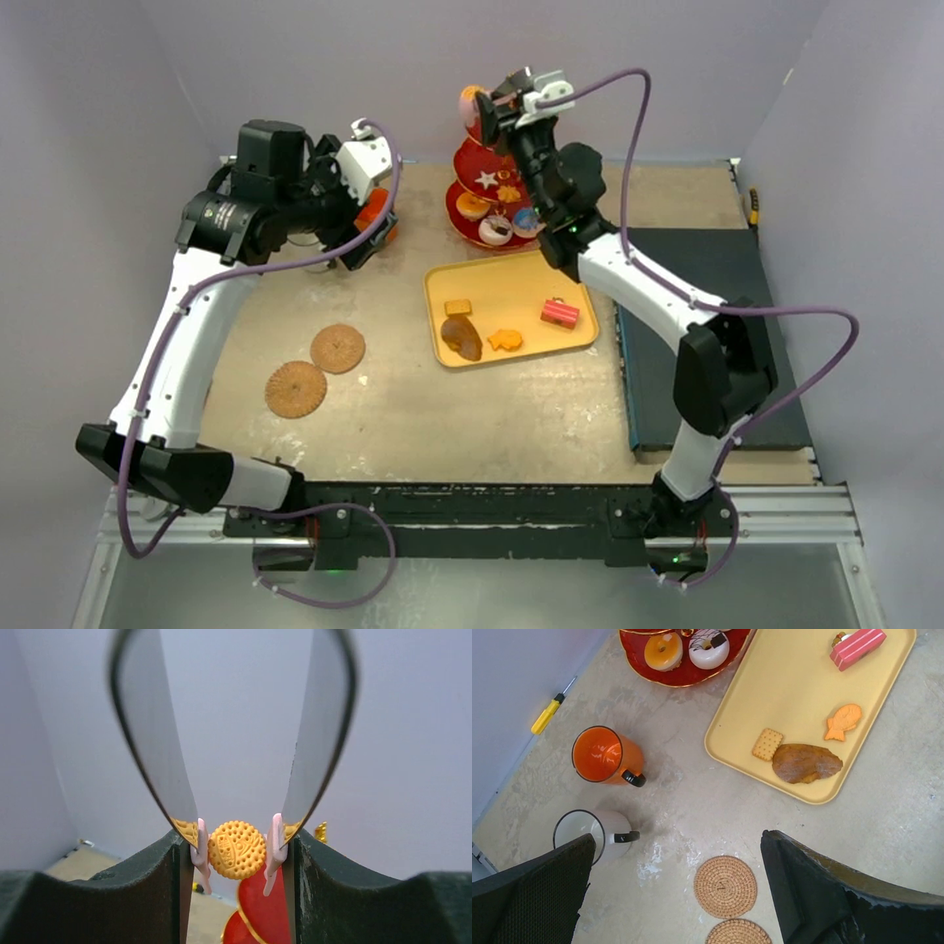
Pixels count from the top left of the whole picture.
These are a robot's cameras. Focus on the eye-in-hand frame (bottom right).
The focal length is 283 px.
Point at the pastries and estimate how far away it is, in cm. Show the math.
Pixel: (803, 762)
Endpoints: (772, 764), (841, 764)
Size in pixels = 841 − 772 = 69 px
Actual size ≈ 10.0 cm
Depth = focal length × actual size / size in pixels = 283 × 10.0 / 69 = 41.0 cm
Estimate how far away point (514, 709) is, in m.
0.52
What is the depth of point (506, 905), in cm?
7.6
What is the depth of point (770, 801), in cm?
44.4
